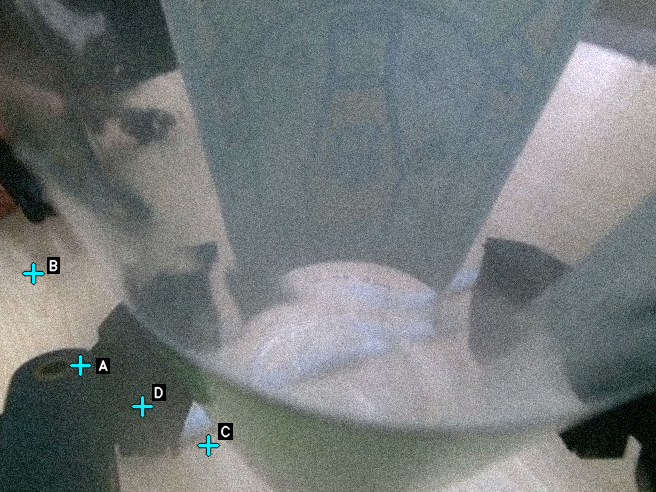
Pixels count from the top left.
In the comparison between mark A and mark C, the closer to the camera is mark A.
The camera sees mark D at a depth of 7.5 cm.
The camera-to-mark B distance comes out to 28.9 cm.
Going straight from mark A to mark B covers 27.3 cm.
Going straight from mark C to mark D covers 15.5 cm.
